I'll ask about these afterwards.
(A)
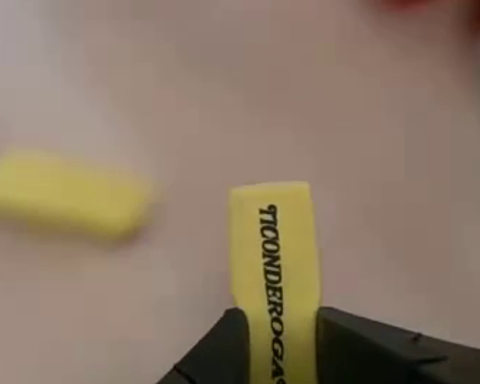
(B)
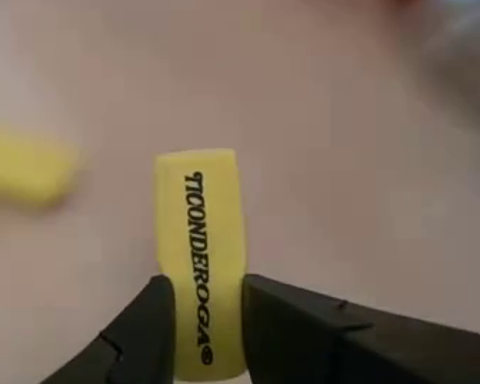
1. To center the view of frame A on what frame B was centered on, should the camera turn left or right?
Right.
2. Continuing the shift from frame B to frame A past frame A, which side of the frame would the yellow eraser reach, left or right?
Right.
